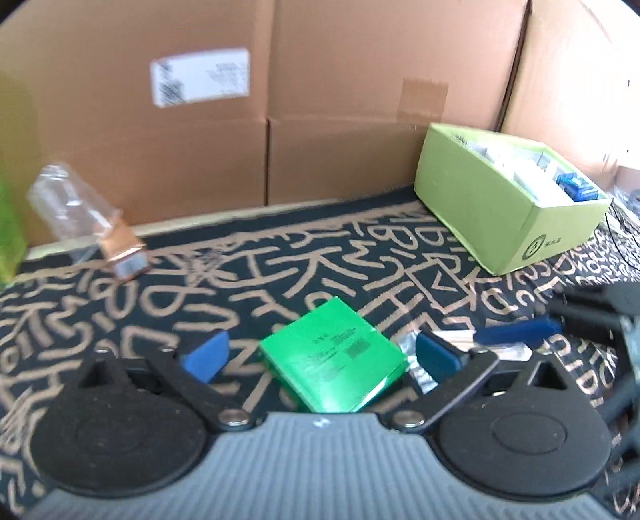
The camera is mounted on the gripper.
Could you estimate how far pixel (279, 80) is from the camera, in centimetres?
22.3 cm
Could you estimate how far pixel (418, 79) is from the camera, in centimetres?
26.7 cm
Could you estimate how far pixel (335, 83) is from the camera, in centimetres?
24.3 cm
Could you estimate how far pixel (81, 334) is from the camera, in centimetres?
15.4 cm
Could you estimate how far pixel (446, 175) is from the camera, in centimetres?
29.2 cm
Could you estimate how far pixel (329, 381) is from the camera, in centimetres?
14.3 cm
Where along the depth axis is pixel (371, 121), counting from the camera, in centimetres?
28.4 cm
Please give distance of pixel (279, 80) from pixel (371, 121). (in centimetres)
10.8 cm
